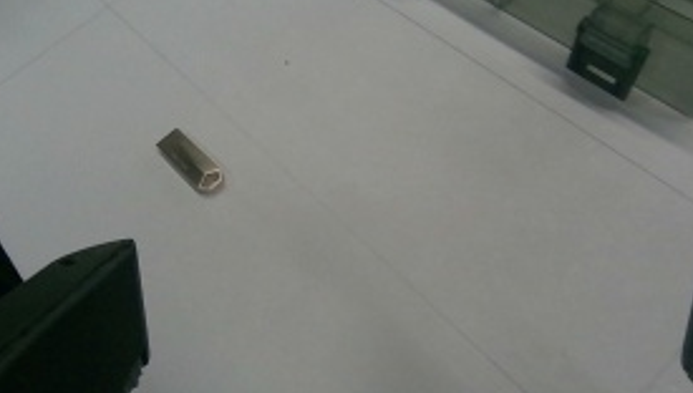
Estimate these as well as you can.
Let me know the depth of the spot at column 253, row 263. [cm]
21.1

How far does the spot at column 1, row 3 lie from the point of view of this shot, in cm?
31.6

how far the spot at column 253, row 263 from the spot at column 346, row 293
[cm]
3.9

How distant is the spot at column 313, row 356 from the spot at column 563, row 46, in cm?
16.4

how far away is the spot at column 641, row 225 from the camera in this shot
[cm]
19.0

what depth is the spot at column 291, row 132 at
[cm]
23.8

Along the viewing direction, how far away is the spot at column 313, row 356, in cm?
18.9

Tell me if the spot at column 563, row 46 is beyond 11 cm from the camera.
yes

